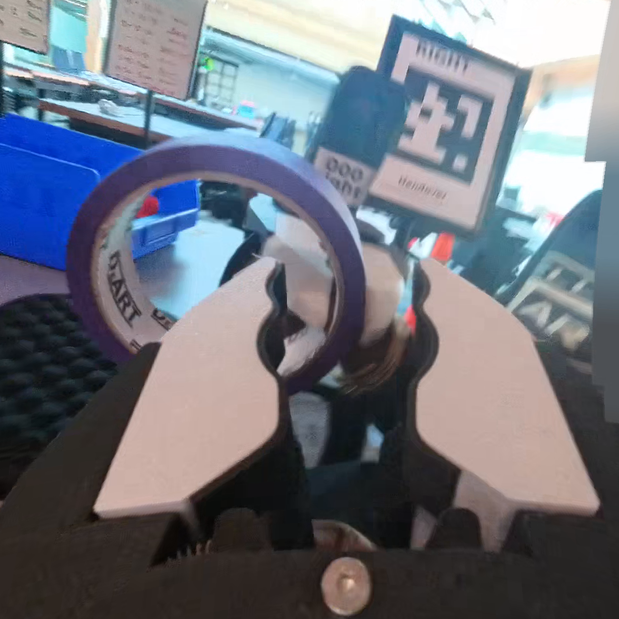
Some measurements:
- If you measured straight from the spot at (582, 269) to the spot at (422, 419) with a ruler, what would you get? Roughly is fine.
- 9 inches
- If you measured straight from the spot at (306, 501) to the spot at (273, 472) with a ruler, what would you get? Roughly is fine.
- 7 inches
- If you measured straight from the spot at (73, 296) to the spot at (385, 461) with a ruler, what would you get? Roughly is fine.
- 8 inches
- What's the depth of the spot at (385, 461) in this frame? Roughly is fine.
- 11 inches
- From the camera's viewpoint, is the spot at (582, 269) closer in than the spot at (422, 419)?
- no
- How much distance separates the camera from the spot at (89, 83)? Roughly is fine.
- 182 inches
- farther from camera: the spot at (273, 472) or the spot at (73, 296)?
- the spot at (73, 296)
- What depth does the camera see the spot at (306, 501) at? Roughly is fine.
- 9 inches
